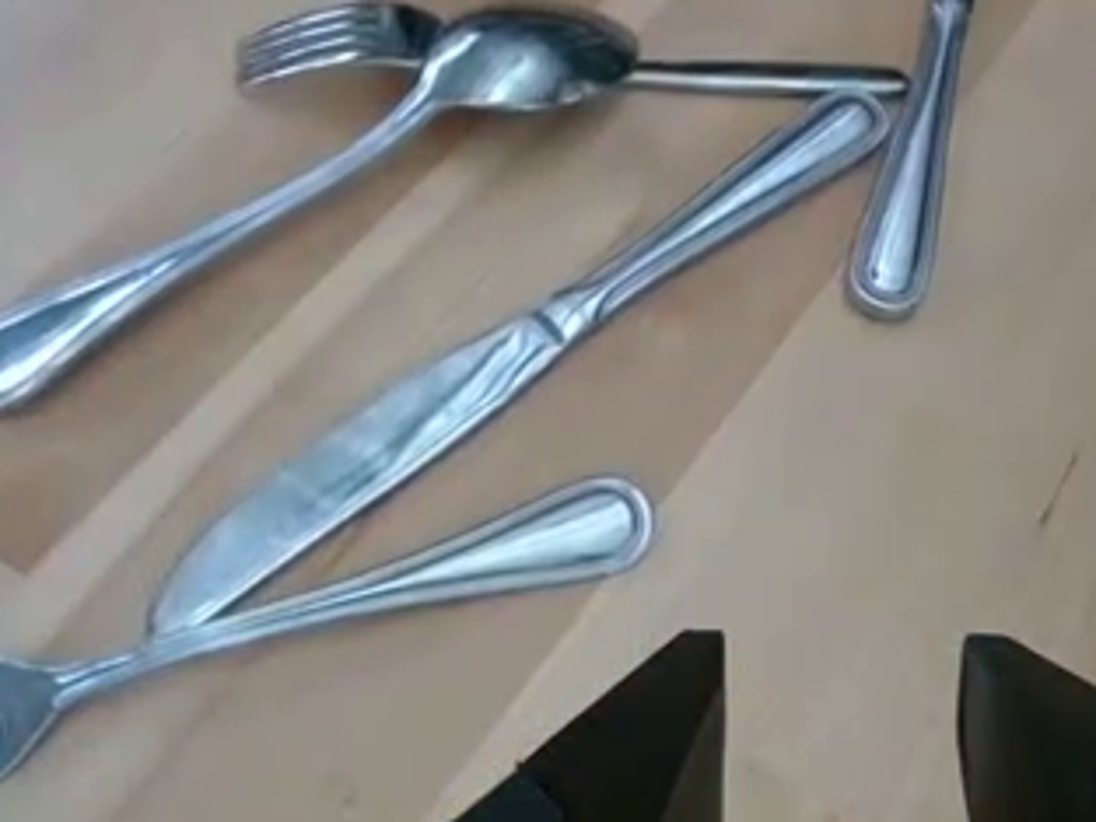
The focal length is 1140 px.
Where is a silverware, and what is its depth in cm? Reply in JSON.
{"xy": [449, 400], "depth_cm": 25.3}
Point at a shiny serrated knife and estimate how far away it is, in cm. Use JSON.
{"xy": [891, 260], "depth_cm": 28.4}
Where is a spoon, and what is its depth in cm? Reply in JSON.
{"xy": [526, 57], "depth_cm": 28.3}
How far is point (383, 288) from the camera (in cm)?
26.4
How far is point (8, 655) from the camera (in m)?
0.223
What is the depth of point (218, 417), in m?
0.246
